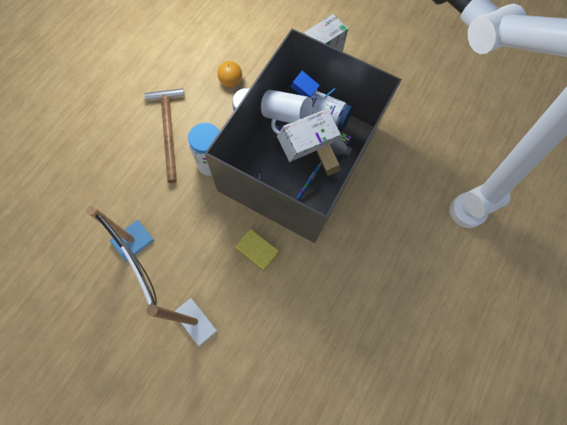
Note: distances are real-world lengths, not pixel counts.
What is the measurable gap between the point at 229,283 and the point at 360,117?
23.62 inches

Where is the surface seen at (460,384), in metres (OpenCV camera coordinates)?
(0.420, 0.408, 0.915)

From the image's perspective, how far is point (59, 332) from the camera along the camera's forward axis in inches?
36.20

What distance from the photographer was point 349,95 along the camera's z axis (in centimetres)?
106.2

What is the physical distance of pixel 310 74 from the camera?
106.7cm

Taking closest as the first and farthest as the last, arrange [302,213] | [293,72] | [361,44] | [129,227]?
1. [302,213]
2. [129,227]
3. [293,72]
4. [361,44]

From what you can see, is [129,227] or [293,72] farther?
[293,72]

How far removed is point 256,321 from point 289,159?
40.3 centimetres

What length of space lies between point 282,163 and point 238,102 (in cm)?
21.7

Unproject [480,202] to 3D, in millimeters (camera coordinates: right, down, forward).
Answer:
(471, -23, 920)

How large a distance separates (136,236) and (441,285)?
2.597ft

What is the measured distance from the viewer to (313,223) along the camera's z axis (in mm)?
876

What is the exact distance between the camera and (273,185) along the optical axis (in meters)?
1.06

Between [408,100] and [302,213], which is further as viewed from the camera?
[408,100]

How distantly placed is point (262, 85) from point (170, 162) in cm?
32.3

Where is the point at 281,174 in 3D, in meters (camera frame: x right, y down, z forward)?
(-0.005, -0.105, 1.067)

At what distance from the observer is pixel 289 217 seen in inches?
36.63

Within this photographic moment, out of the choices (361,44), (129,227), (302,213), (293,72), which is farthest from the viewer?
(361,44)

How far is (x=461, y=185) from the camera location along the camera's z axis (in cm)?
108.0

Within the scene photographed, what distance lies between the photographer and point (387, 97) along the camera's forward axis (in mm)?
993

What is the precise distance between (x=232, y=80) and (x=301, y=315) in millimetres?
680

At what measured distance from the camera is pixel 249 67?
1.18 metres
